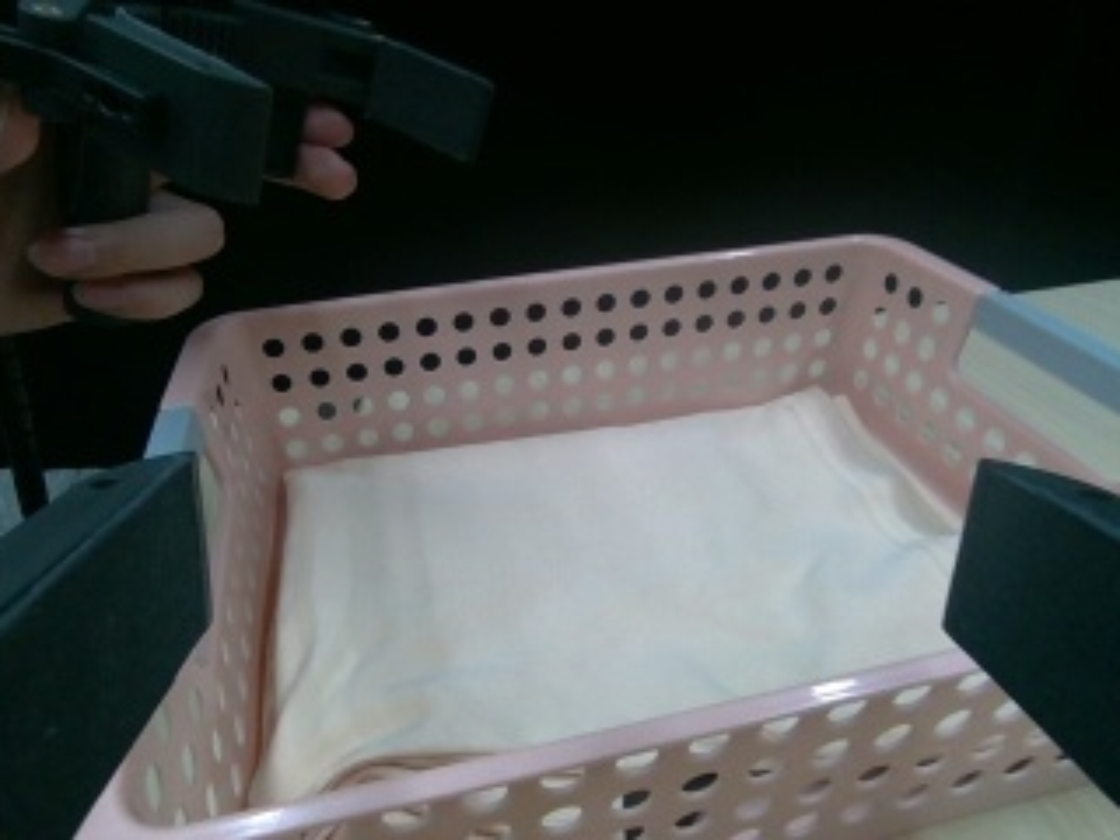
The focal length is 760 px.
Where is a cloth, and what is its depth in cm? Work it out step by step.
Location: (547, 586)
Edge pixels: (273, 639), (925, 490)
Apparent size = √((925 - 273)² + (639 - 490)²) = 669 px
Physical size ≈ 25.4 cm
Distance = focal length · physical size / apparent size = 760 · 25.4 / 669 = 28.9 cm
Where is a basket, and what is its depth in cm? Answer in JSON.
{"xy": [894, 747], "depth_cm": 16.7}
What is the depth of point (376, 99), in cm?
23.3
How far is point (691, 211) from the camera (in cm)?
105.1
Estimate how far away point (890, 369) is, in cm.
32.9
